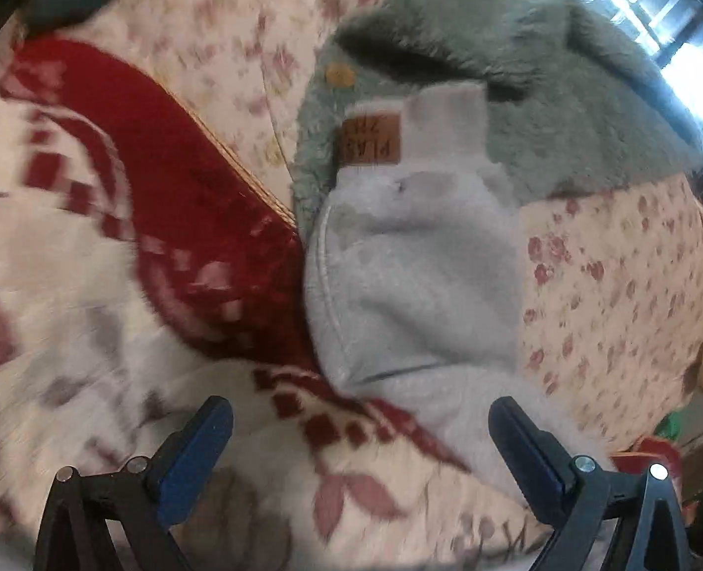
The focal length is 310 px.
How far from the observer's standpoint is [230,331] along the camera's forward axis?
0.210 meters

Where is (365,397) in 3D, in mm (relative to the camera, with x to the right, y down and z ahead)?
(11, 88, 230)

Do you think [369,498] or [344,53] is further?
[344,53]

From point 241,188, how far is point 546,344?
0.359 meters

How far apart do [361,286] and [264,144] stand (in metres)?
0.142

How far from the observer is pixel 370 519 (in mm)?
166

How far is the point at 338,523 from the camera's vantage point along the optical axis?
15.5 cm

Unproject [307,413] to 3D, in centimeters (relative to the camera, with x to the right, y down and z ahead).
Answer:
(-3.4, 9.6, 21.5)

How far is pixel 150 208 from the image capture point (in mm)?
170

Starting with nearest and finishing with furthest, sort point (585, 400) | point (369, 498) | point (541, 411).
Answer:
point (369, 498) → point (541, 411) → point (585, 400)

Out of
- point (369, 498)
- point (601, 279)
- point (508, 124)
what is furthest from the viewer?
point (601, 279)

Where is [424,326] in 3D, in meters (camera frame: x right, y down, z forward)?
(0.051, 0.028, 0.209)

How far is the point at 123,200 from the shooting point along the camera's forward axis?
0.494ft

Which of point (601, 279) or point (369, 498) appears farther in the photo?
point (601, 279)

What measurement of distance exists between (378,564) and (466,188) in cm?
25.8

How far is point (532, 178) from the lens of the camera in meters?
0.212

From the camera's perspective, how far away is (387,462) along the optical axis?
214 mm

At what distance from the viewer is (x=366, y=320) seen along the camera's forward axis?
0.667 feet

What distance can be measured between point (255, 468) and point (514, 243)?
235mm

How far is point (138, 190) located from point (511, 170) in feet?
0.899

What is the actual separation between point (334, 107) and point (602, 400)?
0.558 metres

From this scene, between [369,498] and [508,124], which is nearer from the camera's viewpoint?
[369,498]

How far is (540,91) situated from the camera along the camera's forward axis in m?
0.194
